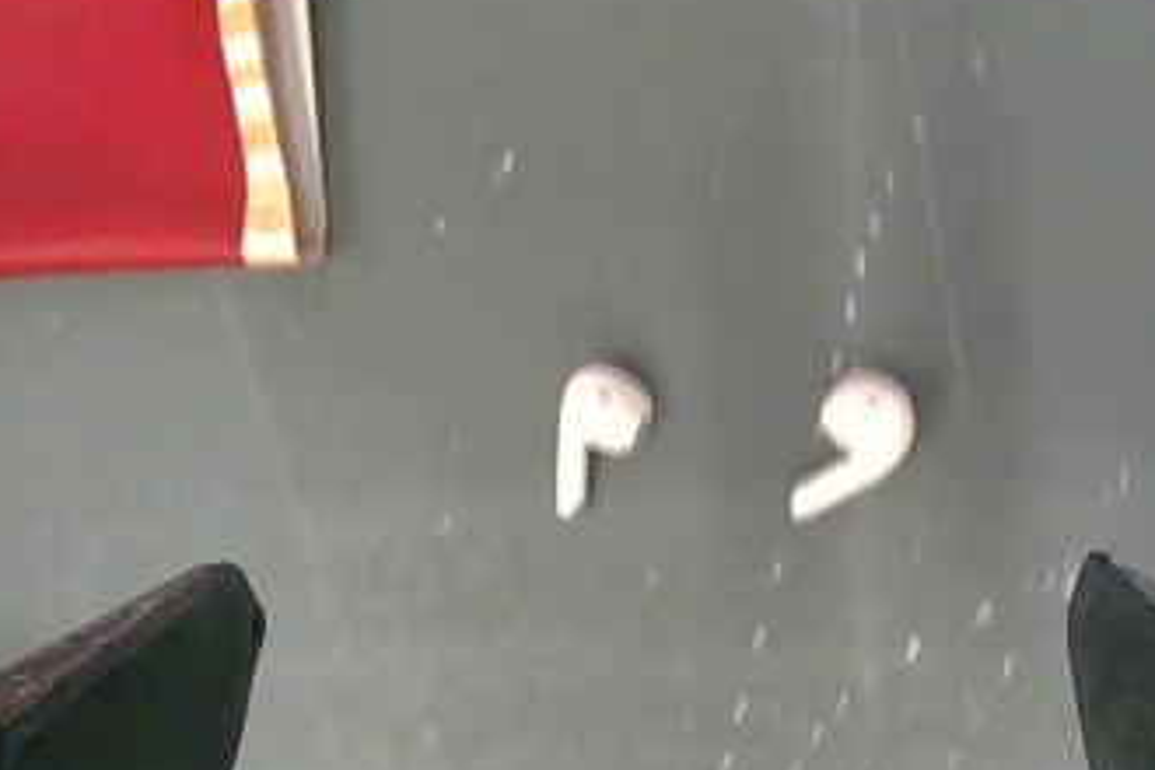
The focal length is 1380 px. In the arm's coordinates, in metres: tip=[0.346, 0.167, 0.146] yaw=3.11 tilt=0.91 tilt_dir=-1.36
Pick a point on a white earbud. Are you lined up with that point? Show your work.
White earbud: pixel (873, 411)
Where the gripper would land if lowered vertically: (858, 508)
Offset right in the image ≈ 0.004 m
Offset up in the image ≈ 0.019 m
Image right, in the arm's axes = (cos(yaw), sin(yaw)) = (cos(3.11), sin(3.11)) = (-1.000, 0.032)
Image up, in the arm's axes = (-sin(yaw), cos(yaw)) = (-0.032, -1.000)
Move = offset right × image right + offset up × image up = 0.004 × (-1.000, 0.032) + 0.019 × (-0.032, -1.000) = (-0.005, -0.019) m
Goal = tip + move = (0.346, 0.167) + (-0.005, -0.019) = (0.341, 0.148) m
Length of the move = √((-0.005)² + (-0.019)²) = 0.01965 m
Lined up (within 0.02 m)? 0.01965 < 0.02, so yes
